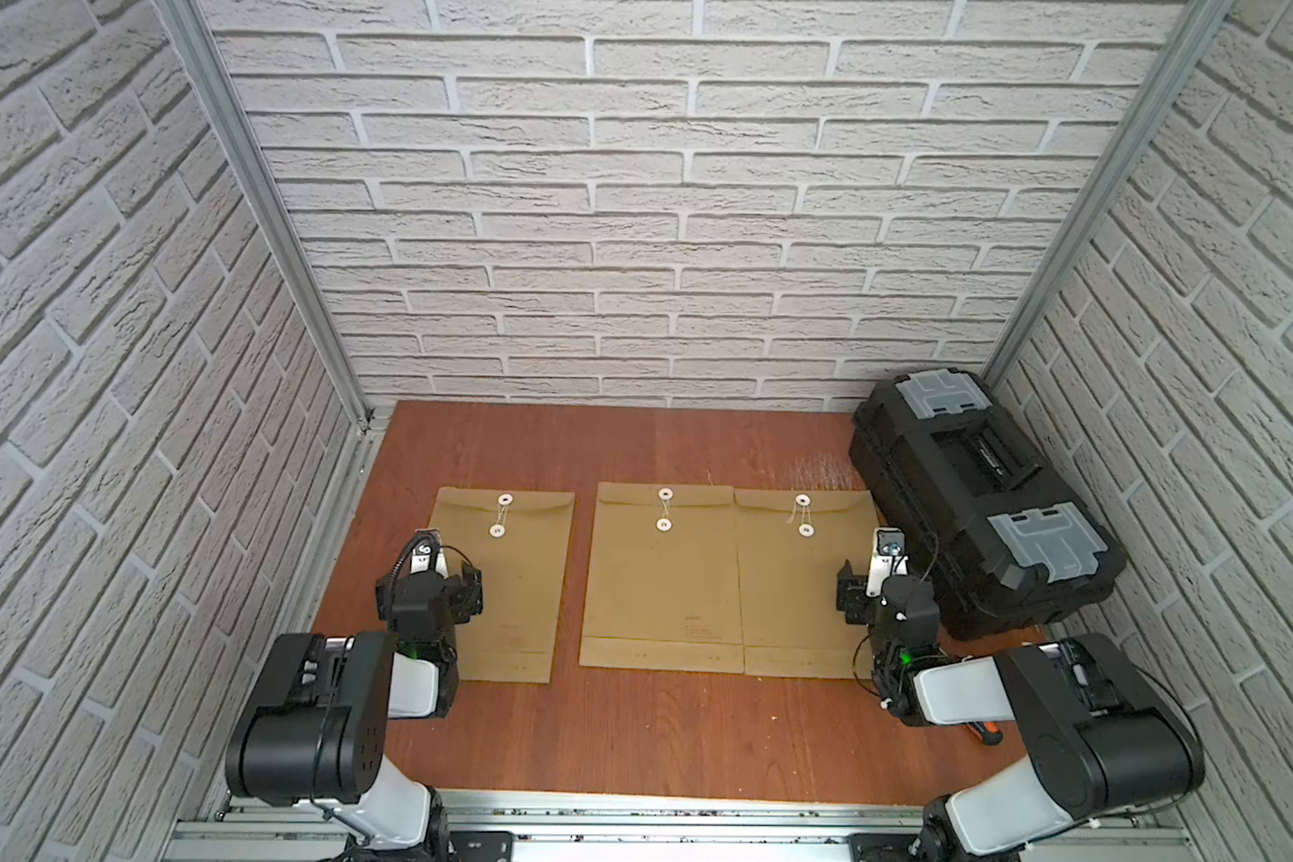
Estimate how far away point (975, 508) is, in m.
0.89
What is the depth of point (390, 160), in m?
0.90
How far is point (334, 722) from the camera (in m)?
0.47
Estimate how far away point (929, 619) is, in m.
0.72
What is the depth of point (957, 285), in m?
1.06
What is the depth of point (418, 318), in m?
1.11
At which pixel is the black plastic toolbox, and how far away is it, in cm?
(945, 468), 93.9 cm
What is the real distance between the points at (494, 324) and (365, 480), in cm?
36.3
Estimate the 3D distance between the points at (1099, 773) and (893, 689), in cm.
27.9
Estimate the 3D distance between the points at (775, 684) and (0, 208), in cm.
97.3
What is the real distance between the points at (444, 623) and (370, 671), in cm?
26.3
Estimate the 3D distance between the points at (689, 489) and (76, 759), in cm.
85.5
